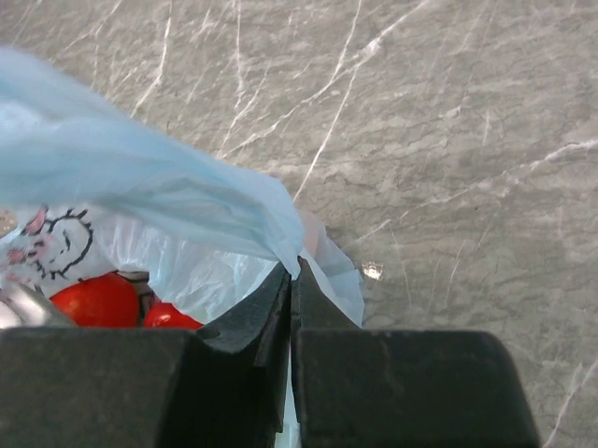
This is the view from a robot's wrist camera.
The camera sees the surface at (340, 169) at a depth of 312 mm.
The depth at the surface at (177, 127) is 404 mm.
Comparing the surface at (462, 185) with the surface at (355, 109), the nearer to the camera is the surface at (462, 185).
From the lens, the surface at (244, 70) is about 390 mm away.
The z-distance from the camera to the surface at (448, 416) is 29 mm.
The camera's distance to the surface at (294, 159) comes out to 333 mm.
